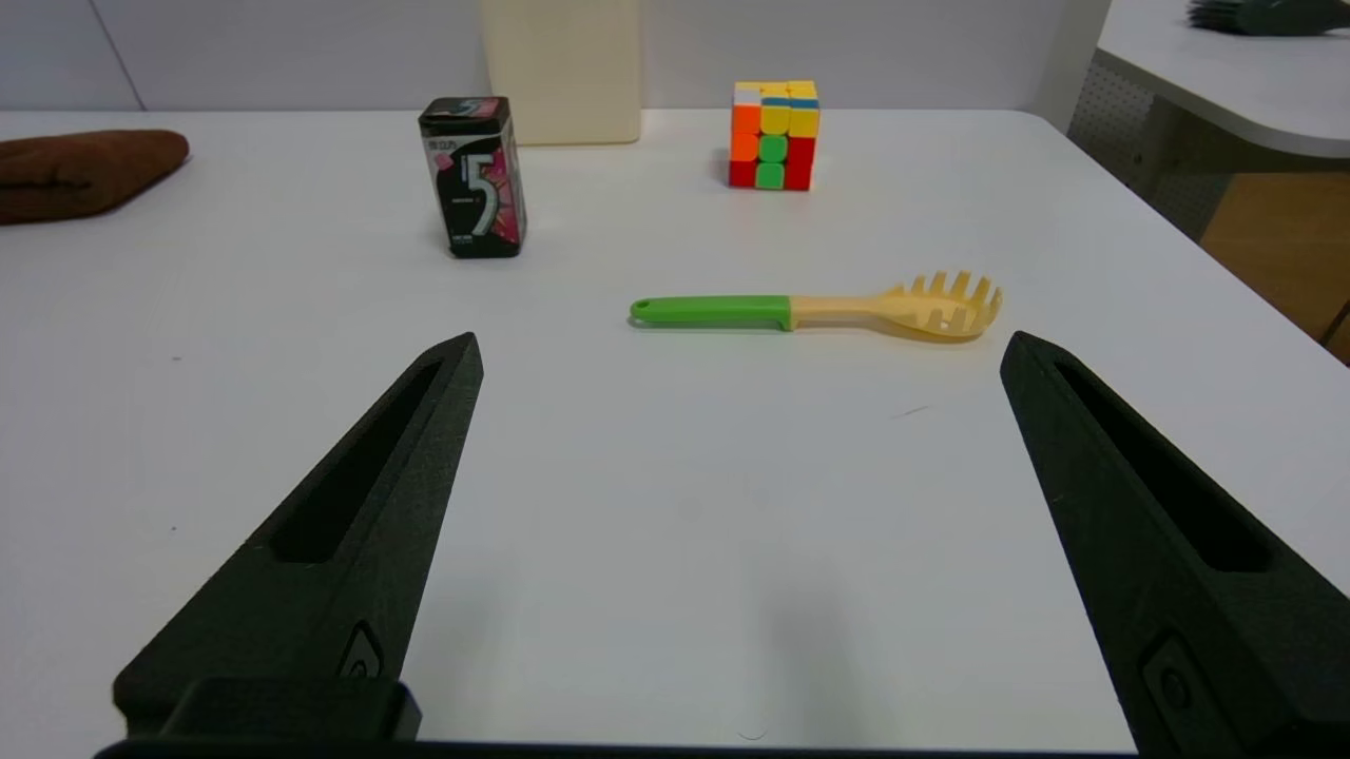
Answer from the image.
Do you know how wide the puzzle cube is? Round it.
0.05 m

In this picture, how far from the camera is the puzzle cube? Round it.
0.43 m

